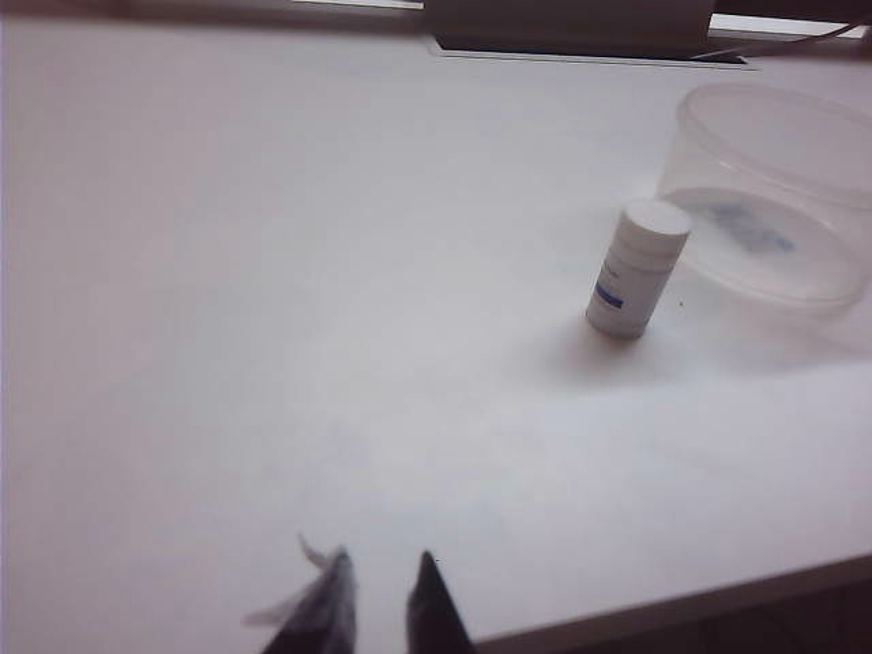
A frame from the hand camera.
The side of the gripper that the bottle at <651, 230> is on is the right.
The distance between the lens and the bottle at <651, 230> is 27.8 cm.
